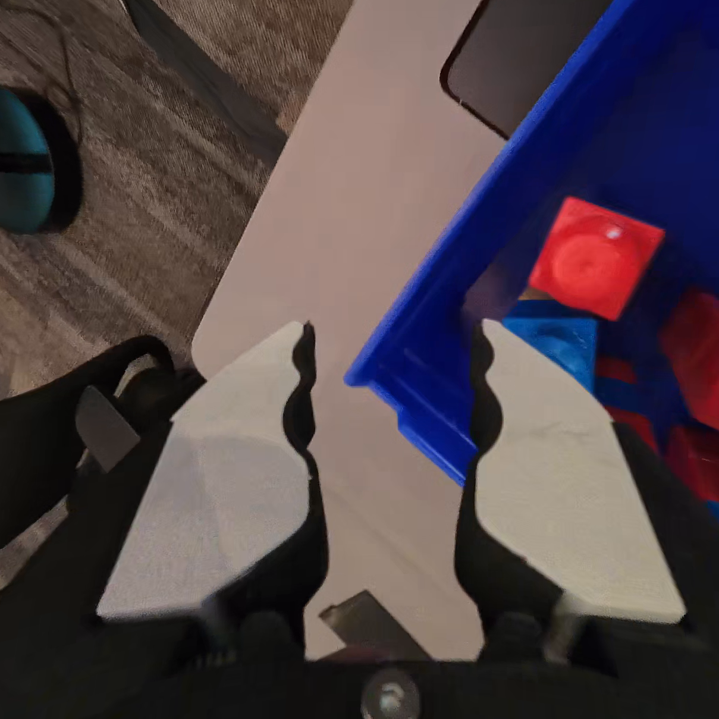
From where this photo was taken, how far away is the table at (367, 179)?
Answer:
0.295 metres
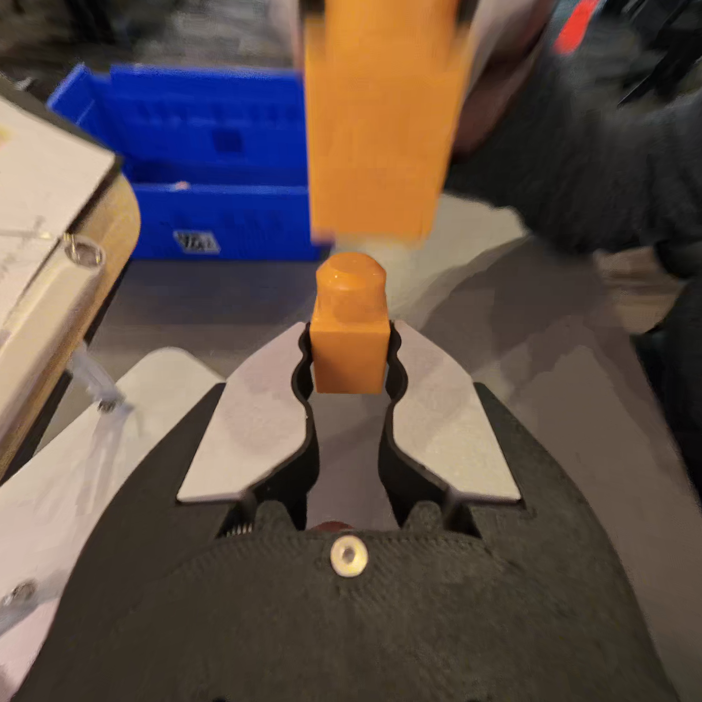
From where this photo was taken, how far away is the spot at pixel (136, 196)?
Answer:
0.261 metres
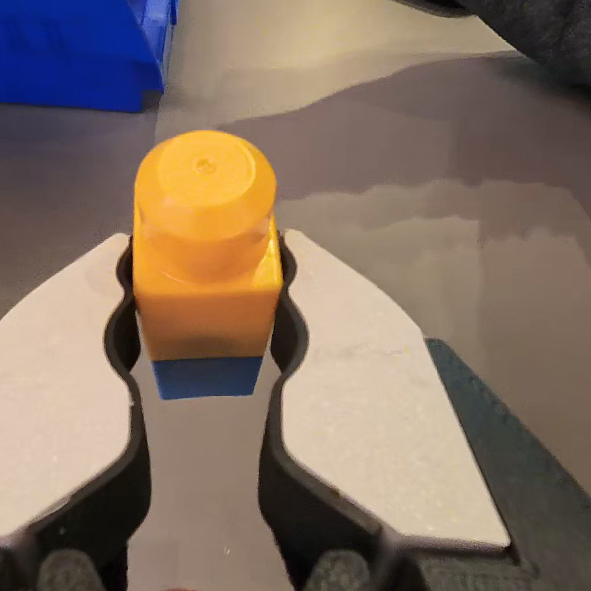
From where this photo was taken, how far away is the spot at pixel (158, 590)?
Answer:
0.240 metres
